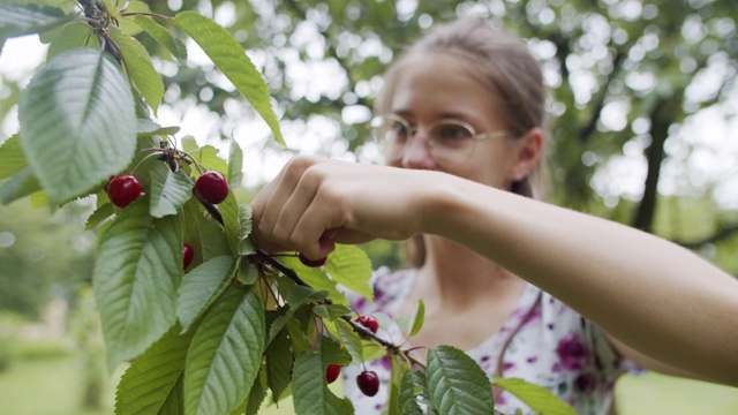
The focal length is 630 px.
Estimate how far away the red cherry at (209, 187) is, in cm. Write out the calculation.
Endpoints: (193, 187), (229, 187)
Real size ≈ 3.0 cm
Apparent size = 229 - 193 = 36 px
Distance = focal length · real size / apparent size = 630 · 3.0 / 36 = 52.5 cm
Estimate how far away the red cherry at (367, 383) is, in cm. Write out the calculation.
Endpoints: (367, 370), (367, 396)
Real size ≈ 2.8 cm
Apparent size = 396 - 370 = 26 px
Distance = focal length · real size / apparent size = 630 · 2.8 / 26 = 67.8 cm
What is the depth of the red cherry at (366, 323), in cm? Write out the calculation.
Endpoints: (358, 316), (378, 328)
Real size ≈ 2.6 cm
Apparent size = √((378 - 358)² + (328 - 316)²) = 23 px
Distance = focal length · real size / apparent size = 630 · 2.6 / 23 = 71.2 cm
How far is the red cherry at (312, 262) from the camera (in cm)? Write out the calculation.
Endpoints: (298, 257), (326, 260)
Real size ≈ 2.8 cm
Apparent size = √((326 - 298)² + (260 - 257)²) = 28 px
Distance = focal length · real size / apparent size = 630 · 2.8 / 28 = 63.0 cm
